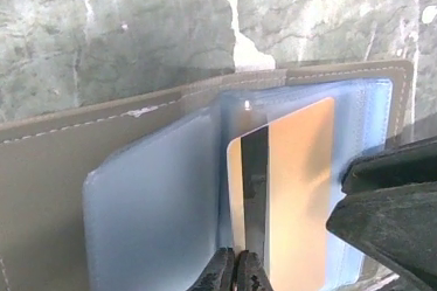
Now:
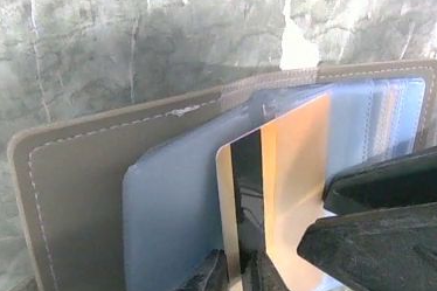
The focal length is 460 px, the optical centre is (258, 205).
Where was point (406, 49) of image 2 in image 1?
[370, 50]
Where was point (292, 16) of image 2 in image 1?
[242, 30]
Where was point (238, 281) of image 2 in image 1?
out of view
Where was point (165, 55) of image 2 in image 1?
[110, 82]
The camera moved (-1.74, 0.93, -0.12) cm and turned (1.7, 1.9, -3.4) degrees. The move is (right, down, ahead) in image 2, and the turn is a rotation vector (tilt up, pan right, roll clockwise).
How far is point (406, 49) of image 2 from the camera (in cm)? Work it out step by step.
In image 1: (370, 50)
Lens distortion: small
Corrected for the turn = (370, 50) rotated by (-1.7, -1.9, 3.4) degrees = (361, 72)
Shift in x = 361 - 406 = -45 px
Pixels from centre = 361 - 258 = 103 px
Depth = (focal length * move right - pixels from centre * move ahead) / shift = (460 * (-1.74) - 103 * (-0.12)) / (-45) = (-800.4 - (-12.36)) / (-45) = -788.04 / (-45) = 17.5 cm
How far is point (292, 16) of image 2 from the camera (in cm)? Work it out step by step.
In image 1: (242, 30)
Lens distortion: small
Corrected for the turn = (242, 30) rotated by (-1.7, -1.9, 3.4) degrees = (237, 44)
Shift in x = 237 - 292 = -55 px
Pixels from centre = 237 - 258 = -21 px
Depth = (focal length * move right - pixels from centre * move ahead) / shift = (460 * (-1.74) - (-21) * (-0.12)) / (-55) = (-800.4 - 2.52) / (-55) = -802.92 / (-55) = 14.6 cm
